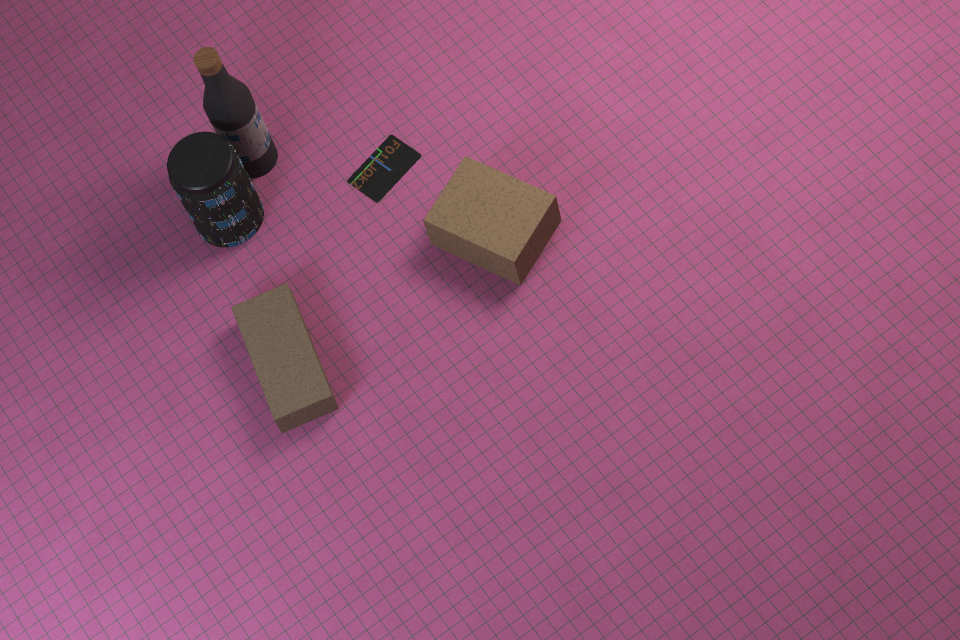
what depth is the box at (493, 220) at
Round it. Reply in plain English. Answer: Looks like 229cm.
please estimate depth for the jar at (215, 189)
Round it. Reply in plain English. Answer: 228cm from the camera.
Could you tell me how far apart the card at (384, 168) and point (174, 567) really are? Round it. Reply in plain English. Answer: Around 57cm, point to point.
distance from camera to the card at (384, 168)? Round it. Reply in plain English. Answer: Depth: 242cm.
I'm wondering how far the box at (493, 220) is from the jar at (215, 189). Round it. Reply in plain English. Answer: Roughly 33cm in a straight line.
For this image, determine the depth of point (161, 394). Round it. Reply in plain English. Answer: Its depth is about 232cm.
Compute the norm of the vector from point (288, 302) to point (161, 394). Round it. Reply in plain English. Answer: Around 19cm, point to point.
